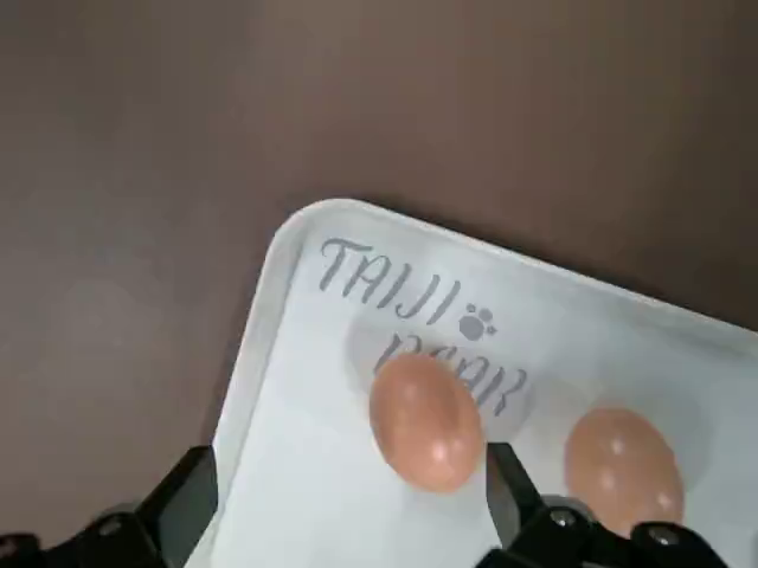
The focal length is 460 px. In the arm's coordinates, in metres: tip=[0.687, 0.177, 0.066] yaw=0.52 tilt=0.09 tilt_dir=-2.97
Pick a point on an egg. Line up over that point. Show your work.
Egg: at (422, 408)
Going straight down, the gripper lands at: (365, 415)
Offset right in the picture ~ 0.022 m
Offset up in the picture ~ 0.007 m
Picture right, in the arm's axes = (cos(yaw), sin(yaw)) = (cos(0.52), sin(0.52)) = (0.868, 0.497)
Picture up, in the arm's axes = (-sin(yaw), cos(yaw)) = (-0.497, 0.868)
Move = offset right * picture right + offset up * picture up = 0.022 * (0.868, 0.497) + 0.007 * (-0.497, 0.868) = (0.016, 0.017) m
New position = tip + move = (0.687, 0.177) + (0.016, 0.017) = (0.703, 0.194) m
Distance to move = sqrt(0.016**2 + 0.017**2) = 0.023 m
Lined up before the move (within 0.02 m)? 0.023 >= 0.02, so no
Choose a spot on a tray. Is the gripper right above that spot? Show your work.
Tray: at (364, 283)
Going straight down, the gripper lands at: (365, 415)
Offset right in the picture ~ -0.003 m
Offset up in the picture ~ 0.051 m
Picture right, in the arm's axes = (cos(yaw), sin(yaw)) = (cos(0.52), sin(0.52)) = (0.868, 0.497)
Picture up, in the arm's axes = (-sin(yaw), cos(yaw)) = (-0.497, 0.868)
Move = offset right * picture right + offset up * picture up = -0.003 * (0.868, 0.497) + 0.051 * (-0.497, 0.868) = (-0.028, 0.043) m
New position = tip + move = (0.687, 0.177) + (-0.028, 0.043) = (0.659, 0.220) m
Distance to move = sqrt((-0.028)**2 + 0.043**2) = 0.051 m
Lined up (within 0.02 m)? 0.051 >= 0.02, so no
